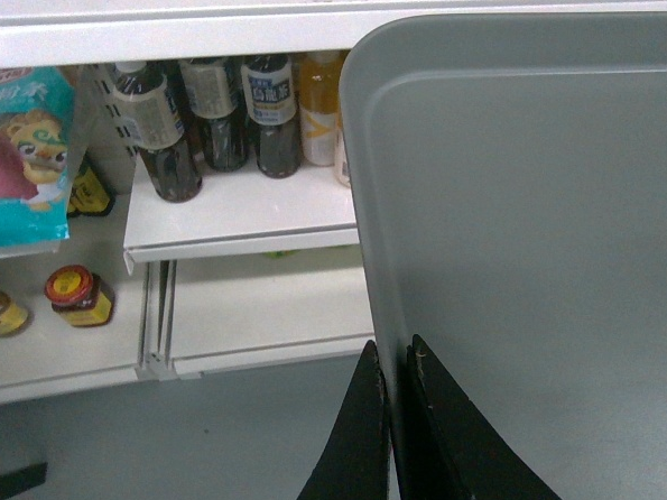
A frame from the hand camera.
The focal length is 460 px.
From the spot at (218, 16), how far is the orange drink bottle at (318, 103)? (Unit: cm)
=> 22.2 cm
Work out which of the spot at (367, 174) and the white shelf at (243, 215) is closer to the camera.
=> the spot at (367, 174)
Judging from the image, how far is the spot at (18, 473) from the teal snack bag at (24, 156)? (Unit: cm)
=> 57.5 cm
quick q: the silver tray at (545, 267) under 23 cm from the cam? (Y/N)
=> Y
How far does the teal snack bag at (24, 156) lie from the point of view of this shot? (Unit: cm)
=> 57.1 cm
Compute the norm of the vector from the silver tray at (545, 267) to the white shelf at (243, 215). (Unit: cm)
=> 56.3 cm
Find which of the spot at (318, 327) and the orange drink bottle at (318, 103) lies farther from the camera.
=> the spot at (318, 327)
